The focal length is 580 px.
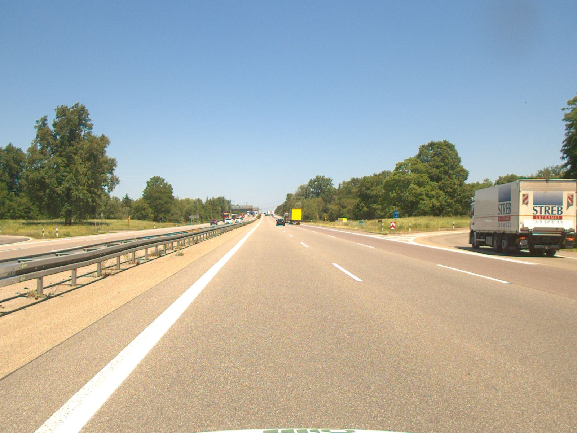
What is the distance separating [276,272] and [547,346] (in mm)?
10104

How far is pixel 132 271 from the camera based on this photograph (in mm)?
16951

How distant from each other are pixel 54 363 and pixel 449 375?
4.10m

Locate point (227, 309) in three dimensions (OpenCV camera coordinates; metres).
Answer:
(-1.04, 1.51, 9.98)

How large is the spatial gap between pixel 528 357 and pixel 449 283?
817cm

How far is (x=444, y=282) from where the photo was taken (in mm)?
14967

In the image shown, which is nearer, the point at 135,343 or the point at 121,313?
the point at 135,343

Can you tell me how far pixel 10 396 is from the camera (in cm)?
499

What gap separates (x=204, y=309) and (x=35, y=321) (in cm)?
265

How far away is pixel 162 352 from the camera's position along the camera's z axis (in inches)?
264

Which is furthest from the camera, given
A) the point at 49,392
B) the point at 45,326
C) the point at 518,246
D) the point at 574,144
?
the point at 574,144

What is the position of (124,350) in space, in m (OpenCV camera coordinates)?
(-1.91, 1.49, 6.75)

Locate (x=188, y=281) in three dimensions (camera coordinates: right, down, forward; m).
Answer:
(-2.43, 1.51, 14.16)

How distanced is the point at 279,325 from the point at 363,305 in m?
2.59

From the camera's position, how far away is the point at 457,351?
6863 millimetres

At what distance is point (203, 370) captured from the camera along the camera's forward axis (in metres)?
5.96

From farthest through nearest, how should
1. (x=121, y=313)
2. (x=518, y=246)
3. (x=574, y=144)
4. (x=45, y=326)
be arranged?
(x=574, y=144), (x=518, y=246), (x=121, y=313), (x=45, y=326)

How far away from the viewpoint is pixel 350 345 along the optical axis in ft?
23.7

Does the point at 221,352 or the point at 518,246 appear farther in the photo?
the point at 518,246

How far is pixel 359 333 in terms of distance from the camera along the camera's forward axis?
7991 mm

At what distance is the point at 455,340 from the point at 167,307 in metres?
4.99

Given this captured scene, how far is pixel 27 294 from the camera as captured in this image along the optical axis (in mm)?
11608
